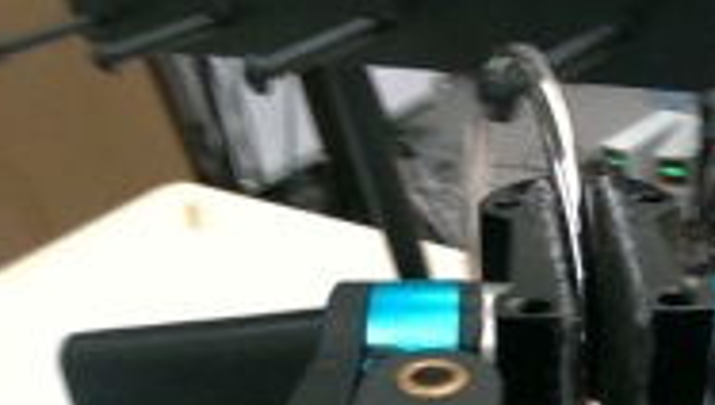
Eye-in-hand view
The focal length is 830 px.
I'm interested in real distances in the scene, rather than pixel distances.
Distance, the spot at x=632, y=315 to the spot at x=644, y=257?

approx 0.9 cm

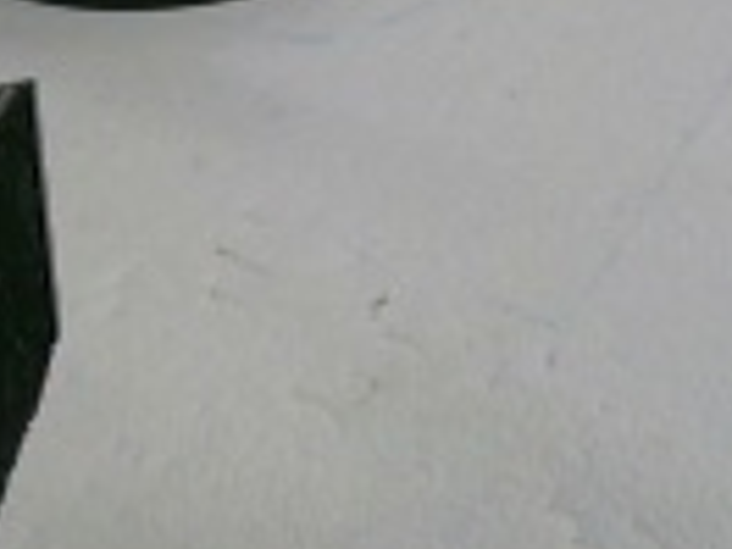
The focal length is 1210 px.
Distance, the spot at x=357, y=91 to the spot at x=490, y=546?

approx 11.6 cm

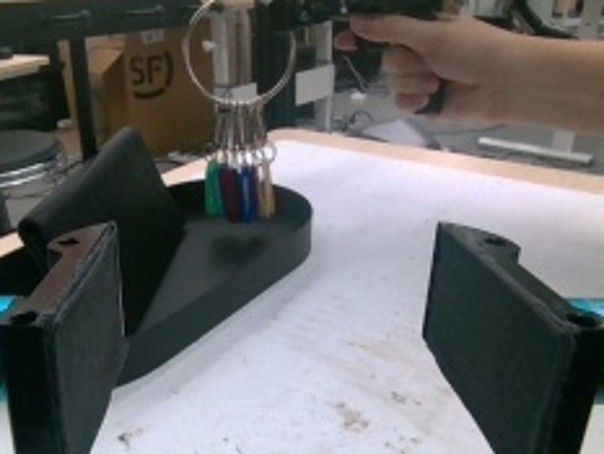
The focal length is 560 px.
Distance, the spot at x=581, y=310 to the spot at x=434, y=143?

approx 218.2 cm

